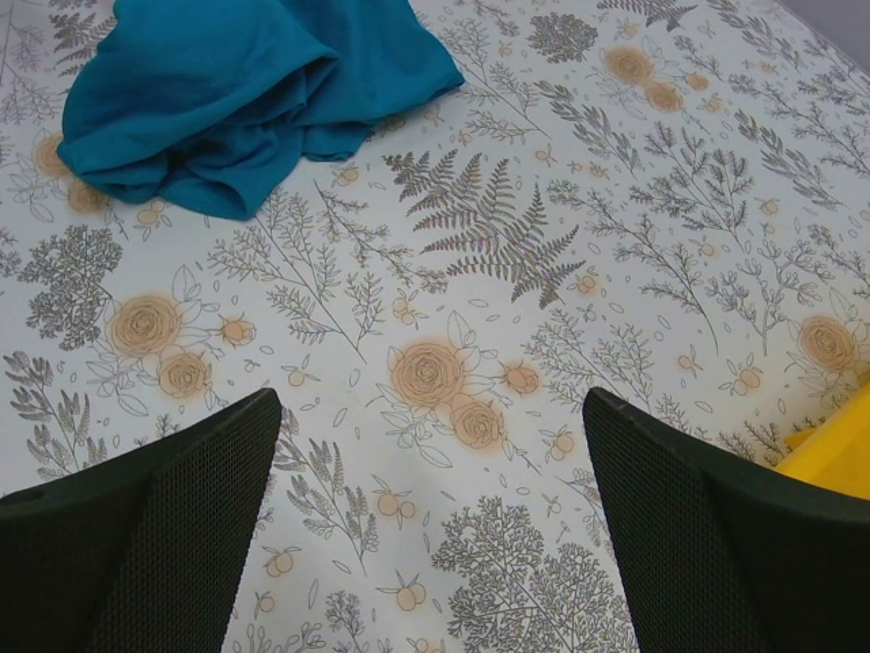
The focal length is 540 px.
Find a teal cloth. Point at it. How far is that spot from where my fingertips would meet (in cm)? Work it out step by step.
Where the fingertips would meet: pixel (430, 401), depth ≈ 14.9 cm
Teal cloth: pixel (197, 105), depth ≈ 30.9 cm
Forward = object depth - fingertip depth = 30.9 - 14.9 = 16.0 cm
Right of the fingertips ≈ -13.8 cm
Down from the fingertips ≈ -15.2 cm
Total distance = √(forward² + right² + down²) = √(16.0² + (-13.8)² + (-15.2)²) = 26.0 cm
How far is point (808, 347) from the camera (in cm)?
34.5
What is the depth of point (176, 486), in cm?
9.1
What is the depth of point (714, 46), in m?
0.45
